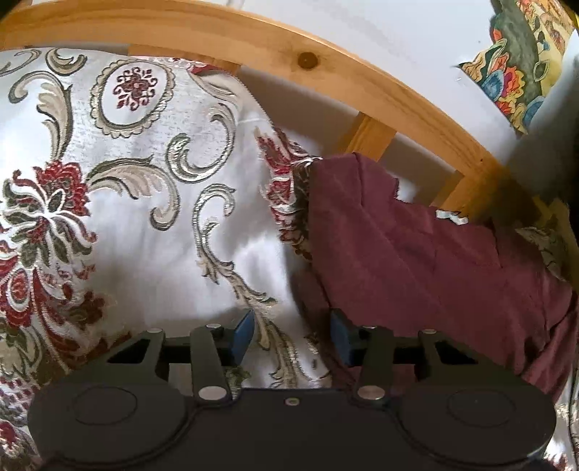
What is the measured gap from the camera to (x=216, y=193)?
0.667ft

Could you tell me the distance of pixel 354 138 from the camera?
0.289 m

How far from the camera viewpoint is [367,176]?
10.99 inches

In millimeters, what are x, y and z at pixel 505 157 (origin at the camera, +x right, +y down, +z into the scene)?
(424, -183, 394)

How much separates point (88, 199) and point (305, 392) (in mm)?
159

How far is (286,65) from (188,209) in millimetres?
169

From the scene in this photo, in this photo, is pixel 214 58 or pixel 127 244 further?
pixel 214 58

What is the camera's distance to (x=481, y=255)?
1.011ft

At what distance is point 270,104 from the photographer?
265 mm

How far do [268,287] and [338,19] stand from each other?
318 millimetres

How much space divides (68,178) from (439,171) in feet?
1.413

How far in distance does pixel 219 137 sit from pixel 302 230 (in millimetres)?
114

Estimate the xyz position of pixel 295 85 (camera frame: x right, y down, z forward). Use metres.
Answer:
(0.003, -0.173, 0.250)

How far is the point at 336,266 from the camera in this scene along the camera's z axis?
192mm

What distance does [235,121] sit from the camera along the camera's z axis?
21.1 cm

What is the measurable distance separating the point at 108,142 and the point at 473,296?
38.2 centimetres

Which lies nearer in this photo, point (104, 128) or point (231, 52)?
point (104, 128)

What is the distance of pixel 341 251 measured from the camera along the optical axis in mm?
197

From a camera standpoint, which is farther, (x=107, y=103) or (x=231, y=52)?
(x=231, y=52)

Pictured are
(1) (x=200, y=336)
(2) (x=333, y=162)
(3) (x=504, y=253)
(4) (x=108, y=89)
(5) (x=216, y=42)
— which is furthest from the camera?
(3) (x=504, y=253)

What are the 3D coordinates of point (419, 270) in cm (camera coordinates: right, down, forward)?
(12.8, 2.2, 25.2)

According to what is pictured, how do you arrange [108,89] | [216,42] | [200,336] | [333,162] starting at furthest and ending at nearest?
[333,162] > [216,42] > [108,89] > [200,336]

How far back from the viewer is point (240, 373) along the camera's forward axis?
14.9cm
